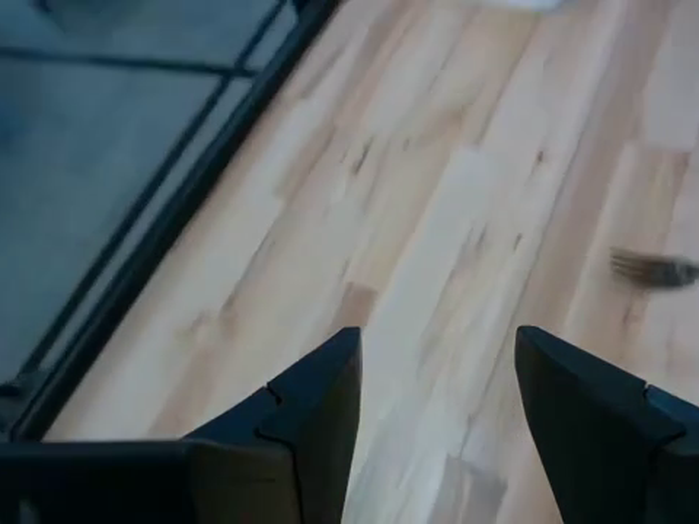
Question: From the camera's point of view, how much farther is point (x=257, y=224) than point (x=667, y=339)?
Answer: Roughly 17.9 centimetres

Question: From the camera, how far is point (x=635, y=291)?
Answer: Roughly 29.0 centimetres

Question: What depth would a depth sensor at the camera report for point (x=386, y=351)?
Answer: Roughly 33.9 centimetres

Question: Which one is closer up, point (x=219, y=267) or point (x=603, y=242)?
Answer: Point (x=603, y=242)

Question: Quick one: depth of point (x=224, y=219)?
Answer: Roughly 46.9 centimetres

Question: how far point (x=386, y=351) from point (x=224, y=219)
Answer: Roughly 22.2 centimetres

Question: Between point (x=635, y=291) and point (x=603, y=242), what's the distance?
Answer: Roughly 4.2 centimetres

